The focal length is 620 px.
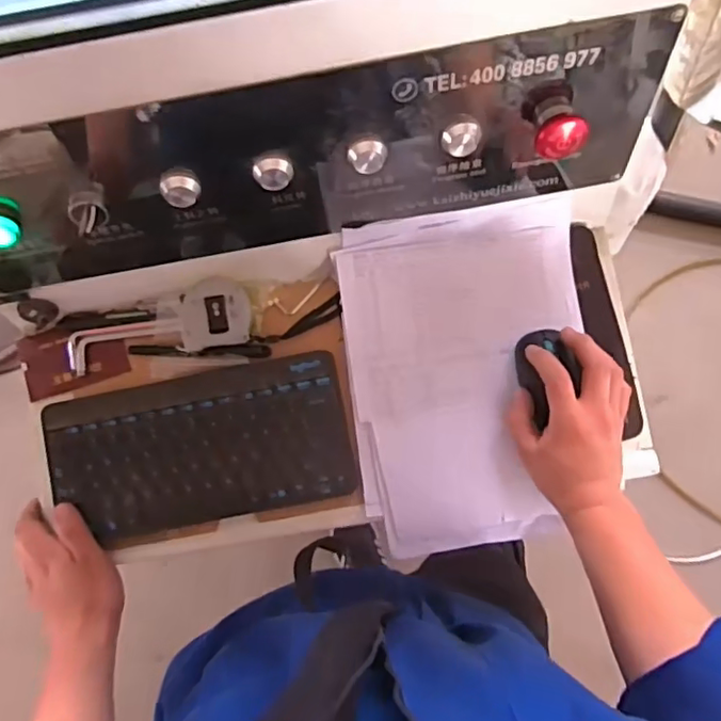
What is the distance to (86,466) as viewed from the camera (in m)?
0.584

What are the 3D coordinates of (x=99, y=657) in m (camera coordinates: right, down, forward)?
(-0.224, 0.256, 0.533)

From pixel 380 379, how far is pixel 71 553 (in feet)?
1.042

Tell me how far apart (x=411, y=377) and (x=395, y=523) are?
5.41 inches

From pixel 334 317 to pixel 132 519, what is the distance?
0.884 feet

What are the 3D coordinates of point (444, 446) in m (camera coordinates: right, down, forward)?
(0.079, 0.081, 0.586)

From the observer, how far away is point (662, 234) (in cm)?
152.2

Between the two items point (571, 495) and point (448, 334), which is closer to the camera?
point (571, 495)

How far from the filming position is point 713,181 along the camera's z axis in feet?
4.951

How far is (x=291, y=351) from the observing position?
601mm

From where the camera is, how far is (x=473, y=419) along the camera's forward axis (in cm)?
58.8

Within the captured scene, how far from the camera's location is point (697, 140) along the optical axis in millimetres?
1501

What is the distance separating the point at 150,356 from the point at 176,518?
0.158 metres

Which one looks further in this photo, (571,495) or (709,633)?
(571,495)

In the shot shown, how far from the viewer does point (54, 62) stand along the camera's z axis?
0.421 meters

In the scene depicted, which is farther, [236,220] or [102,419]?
[236,220]

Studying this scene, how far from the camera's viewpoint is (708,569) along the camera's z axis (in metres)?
1.145

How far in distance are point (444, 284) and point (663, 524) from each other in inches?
42.84

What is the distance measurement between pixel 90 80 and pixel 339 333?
0.295 metres

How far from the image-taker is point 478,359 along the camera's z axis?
58.9 cm

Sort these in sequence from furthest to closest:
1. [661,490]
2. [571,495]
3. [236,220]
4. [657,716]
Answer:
[661,490] > [236,220] > [571,495] > [657,716]

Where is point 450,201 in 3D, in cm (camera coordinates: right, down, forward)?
(7.9, -14.0, 54.2)

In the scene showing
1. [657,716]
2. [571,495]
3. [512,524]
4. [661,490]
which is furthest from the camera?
[661,490]
